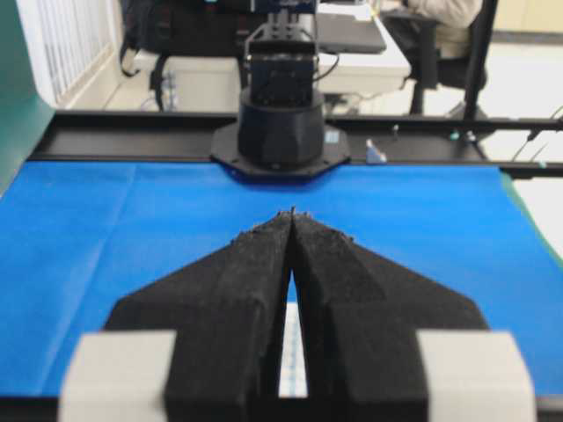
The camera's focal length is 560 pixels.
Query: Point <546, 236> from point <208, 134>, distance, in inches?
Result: 20.9 inches
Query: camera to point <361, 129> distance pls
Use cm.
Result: 95.7 centimeters
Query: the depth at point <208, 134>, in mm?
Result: 932 millimeters
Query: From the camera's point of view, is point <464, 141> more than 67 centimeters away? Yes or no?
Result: Yes
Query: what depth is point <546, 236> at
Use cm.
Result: 68.8 centimeters
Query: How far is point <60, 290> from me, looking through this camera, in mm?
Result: 582 millimeters
